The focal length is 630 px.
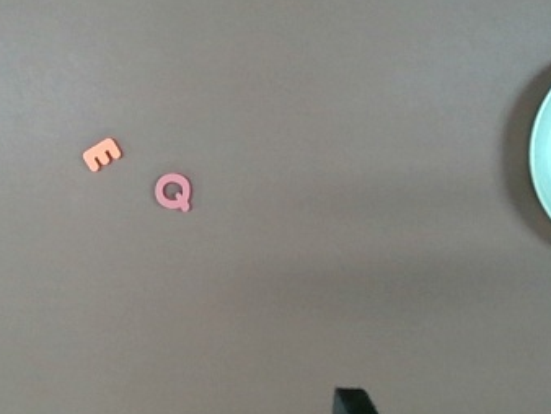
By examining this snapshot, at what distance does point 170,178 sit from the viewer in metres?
0.58

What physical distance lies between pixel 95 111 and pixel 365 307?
0.32 metres

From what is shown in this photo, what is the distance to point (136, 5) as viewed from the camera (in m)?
0.56

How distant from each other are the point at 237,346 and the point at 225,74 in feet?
0.85

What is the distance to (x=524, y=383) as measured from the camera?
25.74 inches

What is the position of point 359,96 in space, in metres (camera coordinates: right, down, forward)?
(0.076, -0.103, 0.599)

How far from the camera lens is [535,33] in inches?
24.23

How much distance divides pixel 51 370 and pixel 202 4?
375 millimetres

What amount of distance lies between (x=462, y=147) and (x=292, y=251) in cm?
18.6

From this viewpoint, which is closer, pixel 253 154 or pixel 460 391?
pixel 253 154

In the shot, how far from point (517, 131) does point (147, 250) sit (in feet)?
1.20

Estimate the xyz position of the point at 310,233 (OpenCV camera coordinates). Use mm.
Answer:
(31, 25, 608)

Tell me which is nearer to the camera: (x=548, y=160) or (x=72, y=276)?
(x=72, y=276)

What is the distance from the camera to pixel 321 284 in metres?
0.61

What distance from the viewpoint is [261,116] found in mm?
588

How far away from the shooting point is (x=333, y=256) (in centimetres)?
61.4

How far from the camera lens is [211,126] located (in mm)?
583

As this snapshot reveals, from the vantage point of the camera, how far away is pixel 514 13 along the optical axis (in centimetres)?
61.1

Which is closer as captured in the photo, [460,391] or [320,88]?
[320,88]

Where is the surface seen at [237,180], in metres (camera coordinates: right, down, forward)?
(-0.037, -0.025, 0.592)

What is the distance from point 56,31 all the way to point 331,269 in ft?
1.12
